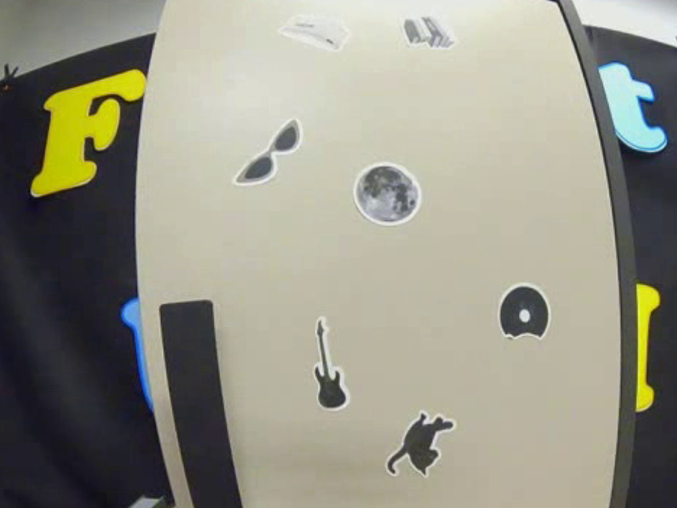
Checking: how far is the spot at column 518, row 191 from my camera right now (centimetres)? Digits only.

34.9

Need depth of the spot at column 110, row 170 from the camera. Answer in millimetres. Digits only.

971

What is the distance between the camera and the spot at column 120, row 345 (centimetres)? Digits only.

89.8

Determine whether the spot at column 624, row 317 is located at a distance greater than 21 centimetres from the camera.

yes

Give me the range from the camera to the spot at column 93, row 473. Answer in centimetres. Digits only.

83.9

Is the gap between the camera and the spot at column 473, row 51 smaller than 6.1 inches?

no

